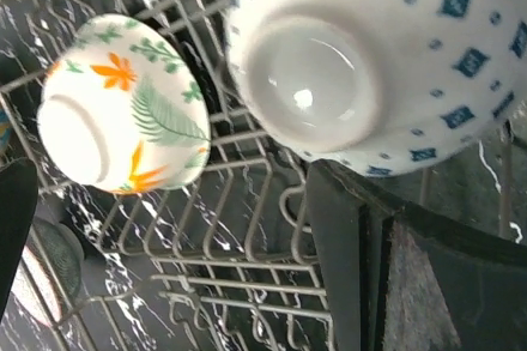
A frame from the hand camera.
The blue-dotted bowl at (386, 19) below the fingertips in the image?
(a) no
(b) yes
a
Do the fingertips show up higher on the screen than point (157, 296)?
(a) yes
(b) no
a
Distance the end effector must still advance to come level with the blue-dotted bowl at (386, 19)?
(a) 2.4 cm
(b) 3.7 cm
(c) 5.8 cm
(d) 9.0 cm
a
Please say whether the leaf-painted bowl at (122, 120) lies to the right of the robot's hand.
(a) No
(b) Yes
a
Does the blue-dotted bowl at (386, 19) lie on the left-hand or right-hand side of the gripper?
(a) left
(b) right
b
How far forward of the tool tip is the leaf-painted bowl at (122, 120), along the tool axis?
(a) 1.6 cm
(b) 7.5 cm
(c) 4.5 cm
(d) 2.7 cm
b
